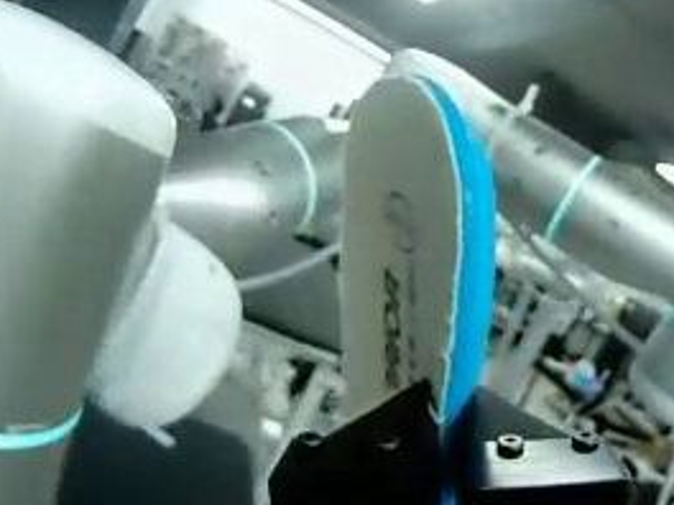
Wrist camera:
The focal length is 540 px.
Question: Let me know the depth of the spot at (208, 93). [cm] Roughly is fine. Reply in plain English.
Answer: Looking through the camera, the spot at (208, 93) is about 448 centimeters away.

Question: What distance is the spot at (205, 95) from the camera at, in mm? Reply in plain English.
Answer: From where the picture was taken, the spot at (205, 95) is about 4478 millimeters away.

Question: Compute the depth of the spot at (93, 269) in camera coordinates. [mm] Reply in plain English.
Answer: The spot at (93, 269) has a depth from the camera of 147 millimeters.

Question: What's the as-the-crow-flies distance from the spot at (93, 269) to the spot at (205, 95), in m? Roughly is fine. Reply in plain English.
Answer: The straight-line distance between the spot at (93, 269) and the spot at (205, 95) is 4.66 meters.

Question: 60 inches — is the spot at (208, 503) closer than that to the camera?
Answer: yes

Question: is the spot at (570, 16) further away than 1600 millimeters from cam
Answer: yes

